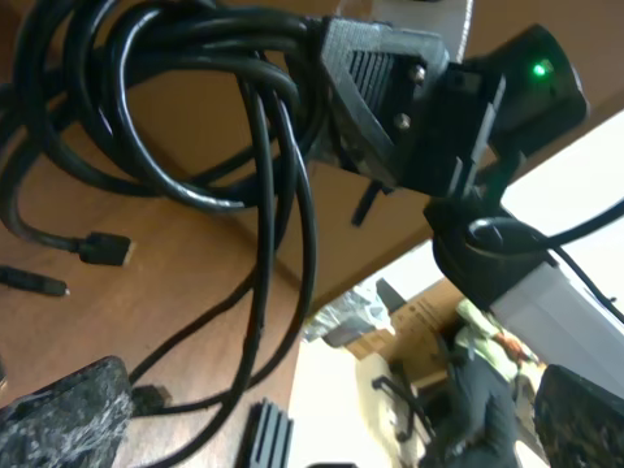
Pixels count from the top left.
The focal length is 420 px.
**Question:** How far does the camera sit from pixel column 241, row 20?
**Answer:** ~11.7 centimeters.

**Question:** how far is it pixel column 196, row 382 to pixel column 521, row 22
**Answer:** ~70.9 centimeters.

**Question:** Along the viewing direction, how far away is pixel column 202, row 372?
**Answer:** ~57.0 centimeters.

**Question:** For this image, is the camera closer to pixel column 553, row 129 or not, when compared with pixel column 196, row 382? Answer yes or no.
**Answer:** Yes.

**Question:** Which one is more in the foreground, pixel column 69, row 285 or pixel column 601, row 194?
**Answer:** Pixel column 69, row 285.

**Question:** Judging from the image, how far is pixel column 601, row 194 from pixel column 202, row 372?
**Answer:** ~253.7 centimeters.

